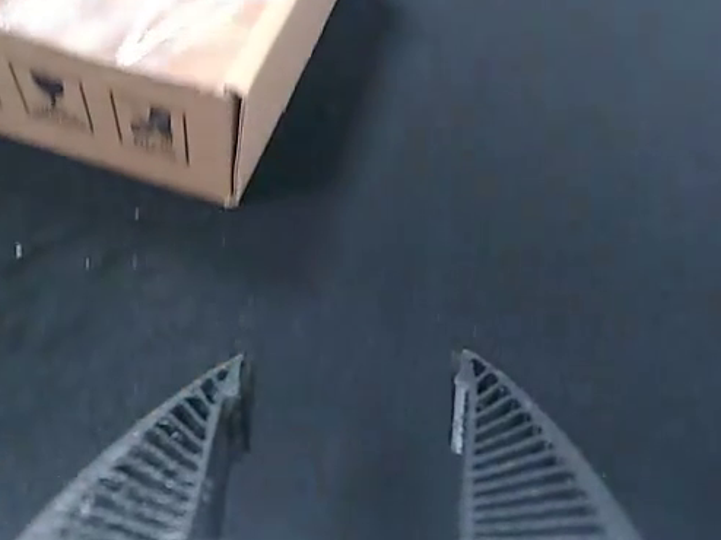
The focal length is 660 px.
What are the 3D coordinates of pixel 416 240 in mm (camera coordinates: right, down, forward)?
(18, -9, 210)

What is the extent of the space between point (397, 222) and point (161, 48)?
0.104 meters

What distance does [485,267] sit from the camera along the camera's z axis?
0.686 feet

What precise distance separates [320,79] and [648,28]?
139mm

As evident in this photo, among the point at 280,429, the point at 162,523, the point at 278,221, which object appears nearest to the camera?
the point at 162,523

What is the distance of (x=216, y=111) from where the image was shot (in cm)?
18.4

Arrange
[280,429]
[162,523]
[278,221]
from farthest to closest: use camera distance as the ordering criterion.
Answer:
[278,221] > [280,429] > [162,523]

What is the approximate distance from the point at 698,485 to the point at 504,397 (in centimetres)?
10.6

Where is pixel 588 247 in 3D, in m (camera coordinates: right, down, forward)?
(0.073, -0.007, 0.218)

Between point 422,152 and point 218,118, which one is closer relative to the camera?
point 218,118

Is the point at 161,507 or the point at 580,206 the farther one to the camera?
the point at 580,206

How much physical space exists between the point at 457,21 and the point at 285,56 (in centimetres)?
8.6

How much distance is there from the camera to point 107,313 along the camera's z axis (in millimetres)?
183

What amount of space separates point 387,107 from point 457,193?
0.042 m

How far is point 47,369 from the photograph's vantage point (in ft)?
0.568

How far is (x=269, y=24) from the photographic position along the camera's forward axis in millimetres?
194

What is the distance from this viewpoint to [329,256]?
0.664 feet

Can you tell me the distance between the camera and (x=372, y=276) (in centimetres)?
20.2

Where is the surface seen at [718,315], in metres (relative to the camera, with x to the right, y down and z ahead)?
(0.111, 0.014, 0.213)

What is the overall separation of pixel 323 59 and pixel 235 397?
164 millimetres

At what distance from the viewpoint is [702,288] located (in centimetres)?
21.7

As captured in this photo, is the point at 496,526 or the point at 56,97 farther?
the point at 56,97

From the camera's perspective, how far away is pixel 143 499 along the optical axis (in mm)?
88
